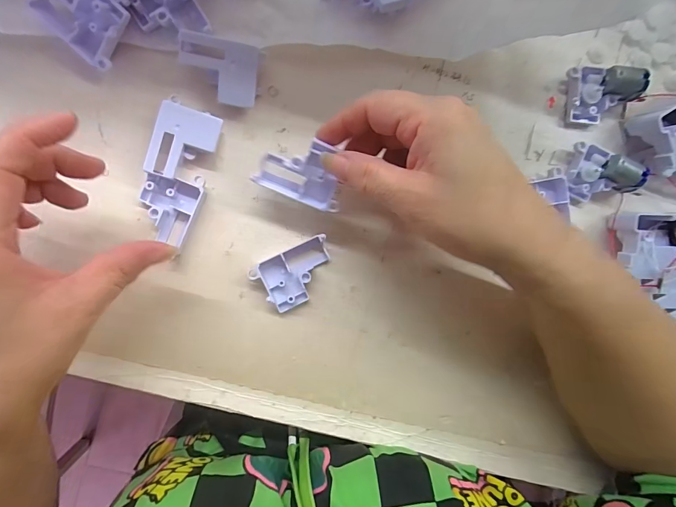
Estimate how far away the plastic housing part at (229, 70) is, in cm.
21.9
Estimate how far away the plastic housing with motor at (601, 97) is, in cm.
24.3
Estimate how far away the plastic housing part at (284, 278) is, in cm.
23.4
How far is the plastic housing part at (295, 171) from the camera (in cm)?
21.1
